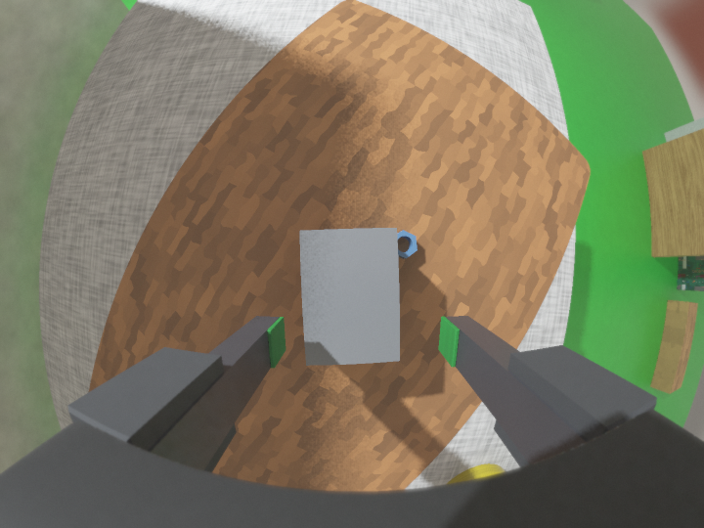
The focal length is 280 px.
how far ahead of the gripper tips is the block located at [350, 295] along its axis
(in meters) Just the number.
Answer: 0.021
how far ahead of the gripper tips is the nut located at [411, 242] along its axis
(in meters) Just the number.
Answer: 0.071
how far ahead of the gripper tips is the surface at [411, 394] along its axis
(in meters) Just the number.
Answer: 0.066
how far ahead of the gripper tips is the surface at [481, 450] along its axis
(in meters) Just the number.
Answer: 0.063
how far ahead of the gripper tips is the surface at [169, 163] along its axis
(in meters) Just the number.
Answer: 0.073
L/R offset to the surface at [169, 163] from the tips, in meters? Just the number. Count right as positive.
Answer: -0.180
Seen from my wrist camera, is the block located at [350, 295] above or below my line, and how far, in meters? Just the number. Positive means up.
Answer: 0.018
